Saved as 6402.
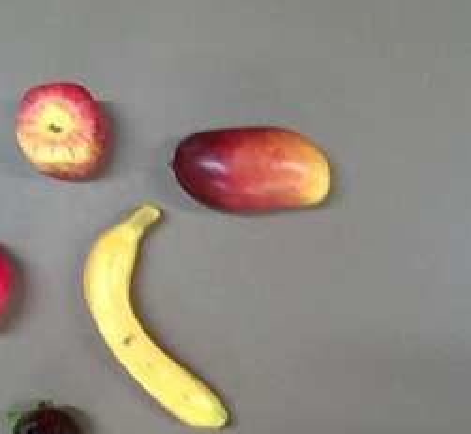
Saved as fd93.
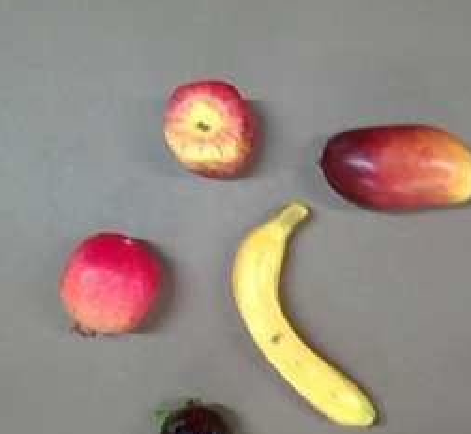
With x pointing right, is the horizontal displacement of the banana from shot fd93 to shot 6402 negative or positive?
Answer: negative
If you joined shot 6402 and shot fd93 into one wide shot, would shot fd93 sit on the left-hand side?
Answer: yes
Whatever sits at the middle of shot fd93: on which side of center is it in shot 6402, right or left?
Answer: left
